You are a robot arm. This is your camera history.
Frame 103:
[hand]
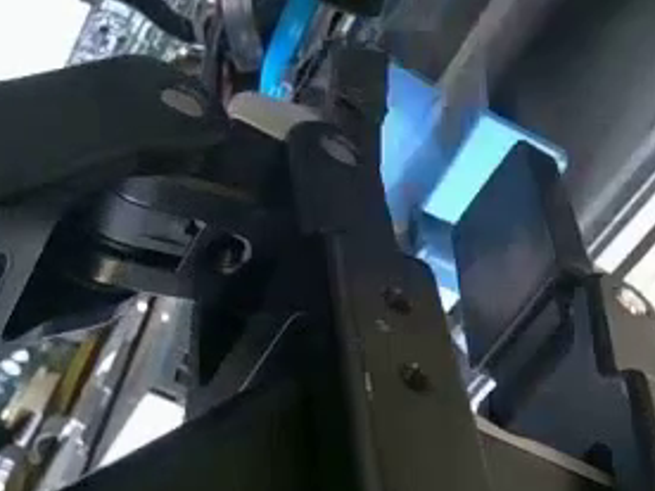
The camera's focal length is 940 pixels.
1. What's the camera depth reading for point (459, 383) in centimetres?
8.4
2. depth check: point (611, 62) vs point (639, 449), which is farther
point (611, 62)
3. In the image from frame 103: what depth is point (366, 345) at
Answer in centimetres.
8.3
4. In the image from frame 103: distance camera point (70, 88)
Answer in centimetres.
9.9
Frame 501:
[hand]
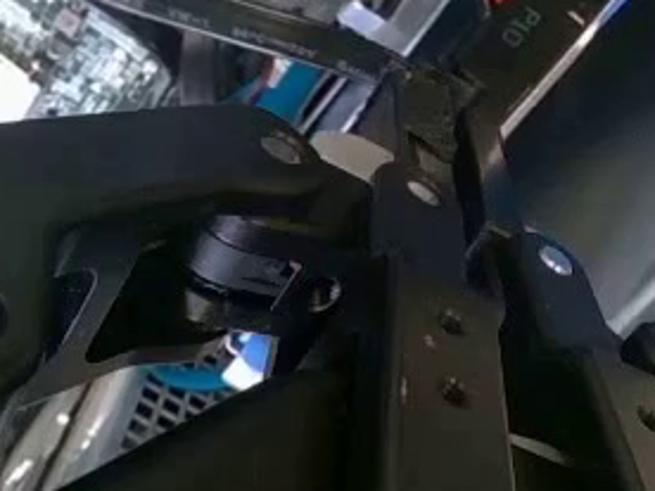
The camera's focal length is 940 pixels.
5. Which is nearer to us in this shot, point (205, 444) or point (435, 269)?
point (205, 444)
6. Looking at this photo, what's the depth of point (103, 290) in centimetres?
9.6
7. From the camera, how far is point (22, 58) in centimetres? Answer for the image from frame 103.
32.9
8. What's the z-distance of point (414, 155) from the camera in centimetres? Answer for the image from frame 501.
12.7
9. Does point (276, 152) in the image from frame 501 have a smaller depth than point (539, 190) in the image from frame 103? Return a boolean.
True
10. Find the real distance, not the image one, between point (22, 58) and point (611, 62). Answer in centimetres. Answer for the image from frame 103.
20.3
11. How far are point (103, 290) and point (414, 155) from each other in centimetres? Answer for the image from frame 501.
4.9
